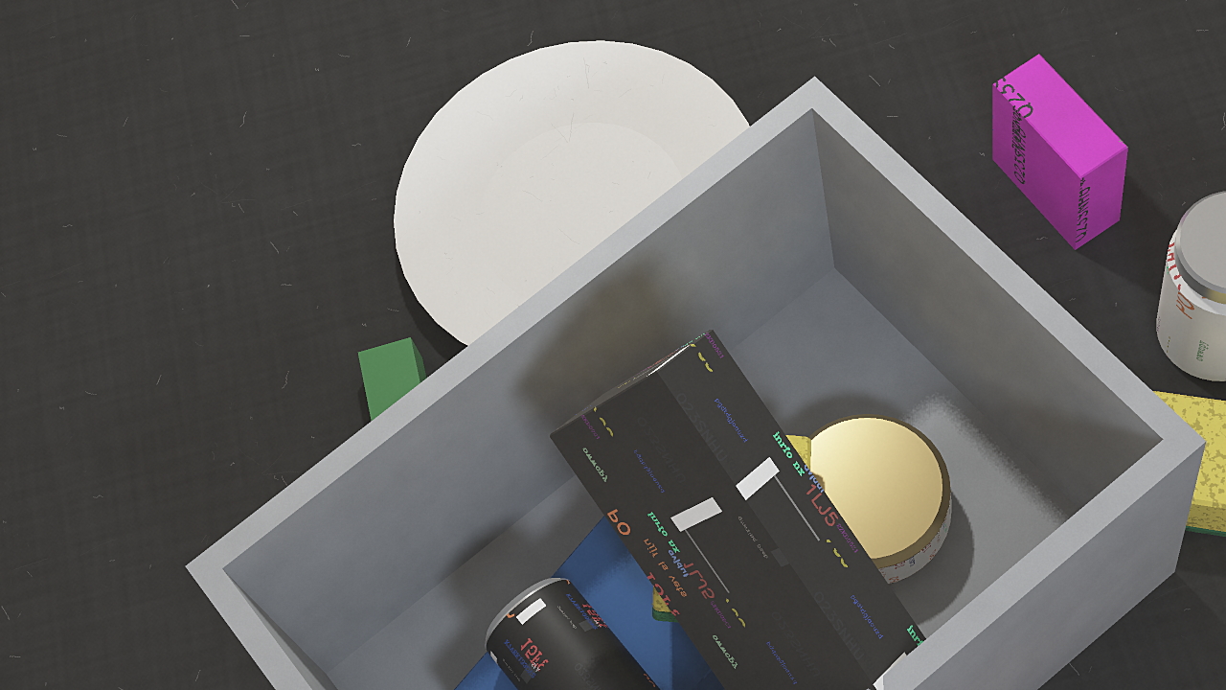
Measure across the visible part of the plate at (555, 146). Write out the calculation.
Physical size ≈ 20.0 cm
Edge pixels: (401, 266), (672, 56)
Size in pixels = √((672 − 401)² + (266 − 56)²) = 343 px
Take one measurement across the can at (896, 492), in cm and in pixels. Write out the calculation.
Physical size ≈ 8.4 cm
Edge pixels: (844, 417), (937, 551)
Size in pixels = √((937 − 844)² + (551 − 417)²) = 163 px
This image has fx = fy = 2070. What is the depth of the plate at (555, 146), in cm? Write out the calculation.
Distance = focal length × physical size ÷ size in pixels = 2070 × 20.0 ÷ 343 = 120.7 cm
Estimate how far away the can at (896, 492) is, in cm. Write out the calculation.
Distance = focal length × physical size ÷ size in pixels = 2070 × 8.4 ÷ 163 = 106.7 cm
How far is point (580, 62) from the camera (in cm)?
121.8
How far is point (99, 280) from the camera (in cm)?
122.7
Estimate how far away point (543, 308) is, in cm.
97.6
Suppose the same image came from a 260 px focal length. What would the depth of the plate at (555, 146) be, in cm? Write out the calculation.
Distance = focal length × physical size ÷ size in pixels = 260 × 20.0 ÷ 343 = 15.2 cm
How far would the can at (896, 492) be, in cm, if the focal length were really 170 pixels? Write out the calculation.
Distance = focal length × physical size ÷ size in pixels = 170 × 8.4 ÷ 163 = 8.8 cm
